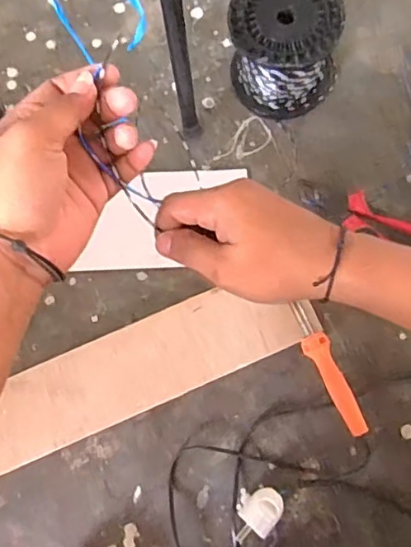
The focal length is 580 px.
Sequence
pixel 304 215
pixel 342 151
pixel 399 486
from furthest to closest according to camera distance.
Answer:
pixel 342 151
pixel 399 486
pixel 304 215

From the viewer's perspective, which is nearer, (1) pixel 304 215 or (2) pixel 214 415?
(1) pixel 304 215

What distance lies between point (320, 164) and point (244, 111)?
119mm

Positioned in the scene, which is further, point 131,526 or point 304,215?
point 131,526

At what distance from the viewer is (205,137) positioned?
2.358 feet

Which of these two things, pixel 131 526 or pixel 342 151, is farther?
pixel 342 151

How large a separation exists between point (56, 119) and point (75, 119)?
0.015 metres

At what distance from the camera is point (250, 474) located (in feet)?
2.101

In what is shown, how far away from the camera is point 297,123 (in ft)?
2.314

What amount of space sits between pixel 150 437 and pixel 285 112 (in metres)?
0.417

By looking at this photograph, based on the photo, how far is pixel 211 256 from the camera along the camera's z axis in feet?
1.148

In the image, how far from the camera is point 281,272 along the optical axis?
0.342 metres

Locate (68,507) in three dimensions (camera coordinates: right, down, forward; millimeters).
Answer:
(-148, 253, 649)

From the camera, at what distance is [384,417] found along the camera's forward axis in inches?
25.38

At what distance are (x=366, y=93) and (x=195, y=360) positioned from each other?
398mm

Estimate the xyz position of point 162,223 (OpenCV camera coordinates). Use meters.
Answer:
(-0.028, -0.034, 0.381)

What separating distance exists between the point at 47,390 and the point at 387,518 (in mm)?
387

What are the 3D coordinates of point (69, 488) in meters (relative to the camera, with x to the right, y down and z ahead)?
(-0.148, 0.233, 0.651)

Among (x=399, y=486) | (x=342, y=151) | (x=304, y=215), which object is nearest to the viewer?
(x=304, y=215)

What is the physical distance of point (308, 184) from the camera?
682mm

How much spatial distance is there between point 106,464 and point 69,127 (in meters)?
0.439

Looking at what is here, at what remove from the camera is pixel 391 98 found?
71.7 cm

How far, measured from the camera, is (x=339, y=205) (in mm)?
675
